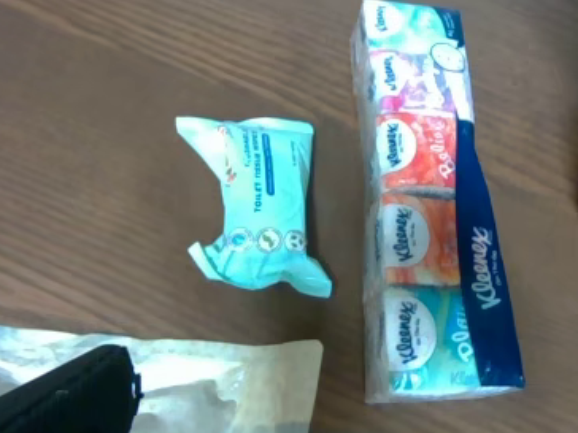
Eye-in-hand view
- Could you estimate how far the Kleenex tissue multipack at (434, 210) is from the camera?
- 27.4 centimetres
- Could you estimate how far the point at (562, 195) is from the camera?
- 34.5 centimetres
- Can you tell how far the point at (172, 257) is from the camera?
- 32.6 centimetres
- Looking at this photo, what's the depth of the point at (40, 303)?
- 31.5 centimetres
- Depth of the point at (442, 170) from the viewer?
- 28.3 centimetres
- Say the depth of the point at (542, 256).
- 32.5 centimetres
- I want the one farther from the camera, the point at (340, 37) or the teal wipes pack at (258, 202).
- the point at (340, 37)
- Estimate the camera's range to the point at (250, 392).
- 28.5 centimetres
